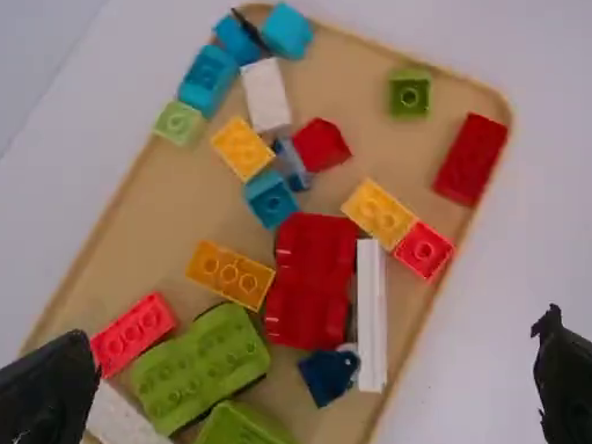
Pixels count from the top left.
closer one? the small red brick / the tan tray The small red brick
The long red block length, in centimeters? About 6.6 cm
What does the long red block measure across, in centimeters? About 3.4 cm
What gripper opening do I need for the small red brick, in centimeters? About 3.4 cm
